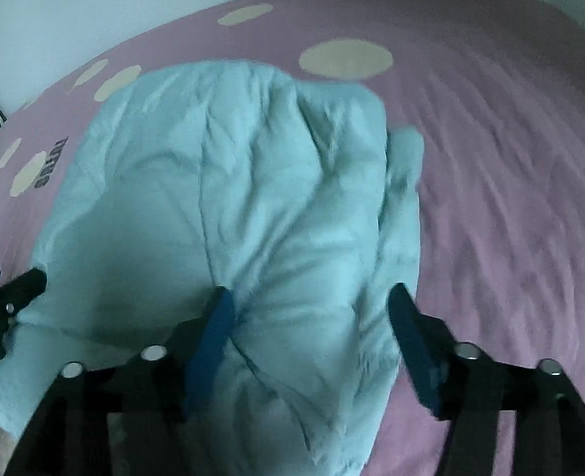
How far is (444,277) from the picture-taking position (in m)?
0.17

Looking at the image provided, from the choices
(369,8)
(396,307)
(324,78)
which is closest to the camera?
(396,307)

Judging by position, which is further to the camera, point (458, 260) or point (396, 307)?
point (458, 260)

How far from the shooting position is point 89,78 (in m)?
0.52

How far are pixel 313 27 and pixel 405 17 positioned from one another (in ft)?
0.49

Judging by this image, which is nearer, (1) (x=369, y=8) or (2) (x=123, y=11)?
(1) (x=369, y=8)

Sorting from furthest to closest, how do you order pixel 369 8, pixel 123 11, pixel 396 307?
pixel 123 11 → pixel 369 8 → pixel 396 307

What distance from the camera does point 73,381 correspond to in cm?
5.9

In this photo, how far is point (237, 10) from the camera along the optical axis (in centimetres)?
49.9

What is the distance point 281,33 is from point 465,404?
48.5 centimetres

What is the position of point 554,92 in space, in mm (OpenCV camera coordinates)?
(310, -166, 230)

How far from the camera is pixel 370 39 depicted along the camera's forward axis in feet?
1.10

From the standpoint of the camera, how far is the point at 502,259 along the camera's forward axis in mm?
166

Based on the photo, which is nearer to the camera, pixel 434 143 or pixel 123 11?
pixel 434 143

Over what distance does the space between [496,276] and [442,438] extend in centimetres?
10.5

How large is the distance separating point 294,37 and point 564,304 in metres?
0.45

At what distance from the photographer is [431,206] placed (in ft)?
0.65

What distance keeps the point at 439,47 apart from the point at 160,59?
454 mm

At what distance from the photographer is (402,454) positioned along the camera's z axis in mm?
126

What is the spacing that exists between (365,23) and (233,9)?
324 mm

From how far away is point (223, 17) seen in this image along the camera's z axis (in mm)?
491

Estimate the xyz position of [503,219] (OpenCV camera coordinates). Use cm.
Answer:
(14.8, -1.1, 17.9)

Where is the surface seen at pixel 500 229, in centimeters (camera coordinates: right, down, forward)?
(14.3, -0.3, 17.6)
